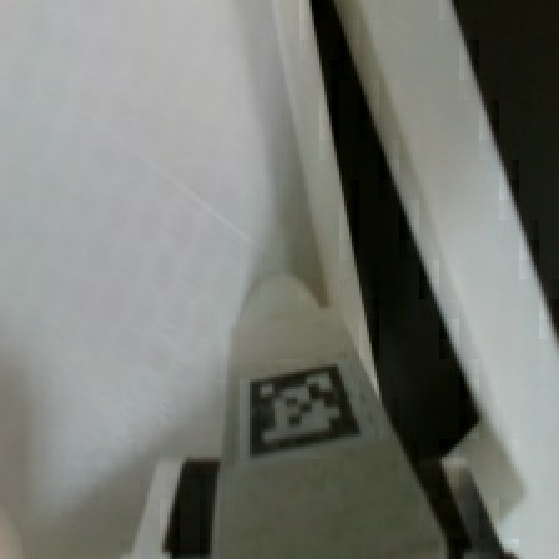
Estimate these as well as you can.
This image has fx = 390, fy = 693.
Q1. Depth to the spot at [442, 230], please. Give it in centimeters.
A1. ~11.5 centimeters.

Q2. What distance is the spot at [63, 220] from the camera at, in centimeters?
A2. ~11.7 centimeters.

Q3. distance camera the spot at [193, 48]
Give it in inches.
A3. ~4.9 inches.

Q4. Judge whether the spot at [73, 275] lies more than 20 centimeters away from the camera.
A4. No.

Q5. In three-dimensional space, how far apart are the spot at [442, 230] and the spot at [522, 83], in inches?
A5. ~1.8 inches.

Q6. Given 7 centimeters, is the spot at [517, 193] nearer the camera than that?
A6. No.

